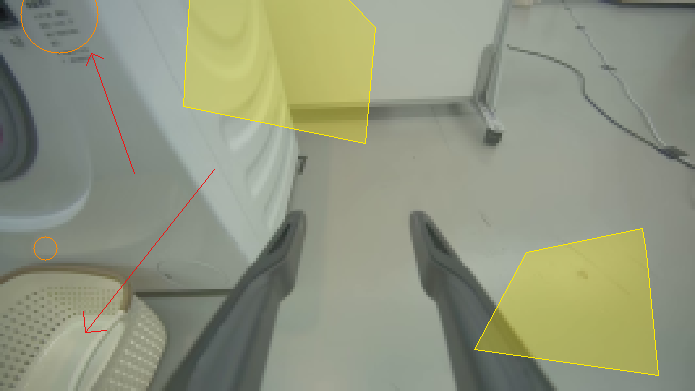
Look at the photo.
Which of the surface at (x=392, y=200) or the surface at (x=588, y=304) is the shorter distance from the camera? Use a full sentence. Checking the surface at (x=392, y=200) against the surface at (x=588, y=304), the one with less depth is the surface at (x=588, y=304).
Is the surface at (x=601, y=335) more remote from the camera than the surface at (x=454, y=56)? No.
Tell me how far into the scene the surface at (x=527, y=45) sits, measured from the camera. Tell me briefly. The depth of the surface at (x=527, y=45) is 1.399 meters.
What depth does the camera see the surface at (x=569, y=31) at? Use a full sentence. Looking through the camera, the surface at (x=569, y=31) is about 1.525 meters away.
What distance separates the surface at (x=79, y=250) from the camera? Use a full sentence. The picture puts the surface at (x=79, y=250) at a depth of 0.395 meters.
